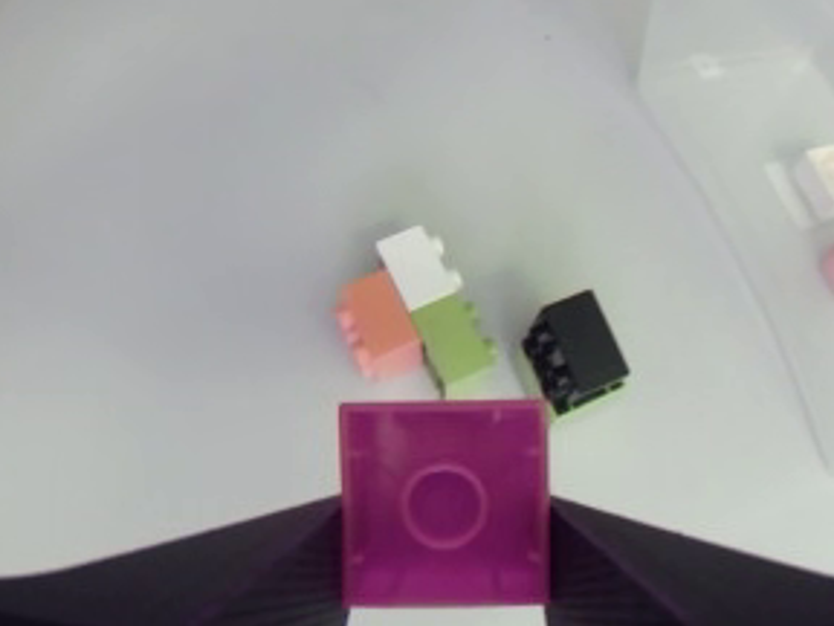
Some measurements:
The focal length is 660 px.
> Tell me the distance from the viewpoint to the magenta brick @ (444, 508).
95 millimetres
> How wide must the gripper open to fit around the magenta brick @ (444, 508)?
30 millimetres
